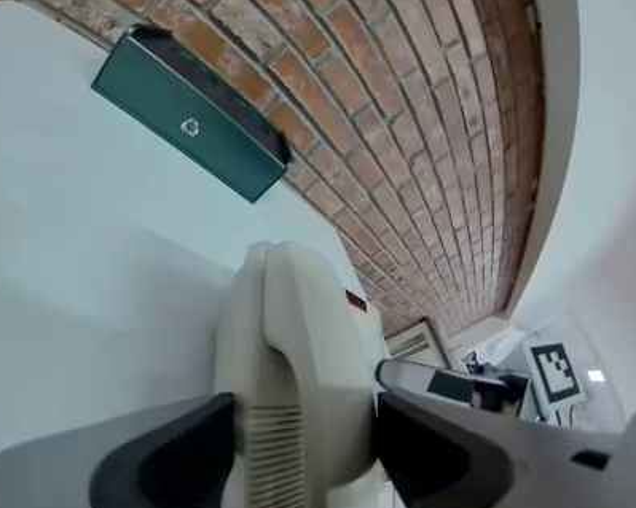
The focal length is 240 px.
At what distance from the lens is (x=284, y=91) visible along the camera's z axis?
1.235 feet

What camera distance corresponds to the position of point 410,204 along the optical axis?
2.211ft

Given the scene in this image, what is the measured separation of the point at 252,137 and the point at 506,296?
8.102 ft

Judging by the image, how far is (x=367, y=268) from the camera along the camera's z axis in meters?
0.858

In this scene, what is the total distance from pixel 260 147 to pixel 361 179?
1.114 feet

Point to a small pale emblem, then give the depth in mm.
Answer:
(192, 126), 234 mm

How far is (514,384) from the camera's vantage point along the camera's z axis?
0.464 feet

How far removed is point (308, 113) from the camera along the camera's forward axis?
0.417 meters

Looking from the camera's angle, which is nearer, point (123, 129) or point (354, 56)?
point (123, 129)

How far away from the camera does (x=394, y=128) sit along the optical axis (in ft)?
1.587

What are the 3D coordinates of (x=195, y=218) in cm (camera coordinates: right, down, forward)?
(-11.7, -3.5, 21.6)

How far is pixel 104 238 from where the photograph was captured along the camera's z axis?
0.128 metres

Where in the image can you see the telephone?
(290, 346)

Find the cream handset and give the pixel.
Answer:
(278, 395)

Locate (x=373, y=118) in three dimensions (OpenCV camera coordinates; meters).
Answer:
(0.113, -0.276, 0.456)

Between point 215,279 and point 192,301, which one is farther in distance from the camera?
point 215,279

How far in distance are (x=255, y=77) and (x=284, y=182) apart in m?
0.216

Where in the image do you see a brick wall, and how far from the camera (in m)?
(435,77), 0.413 m

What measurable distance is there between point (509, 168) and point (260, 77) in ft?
2.557

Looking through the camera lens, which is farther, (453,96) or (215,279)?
(453,96)

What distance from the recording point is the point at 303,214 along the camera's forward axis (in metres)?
0.503
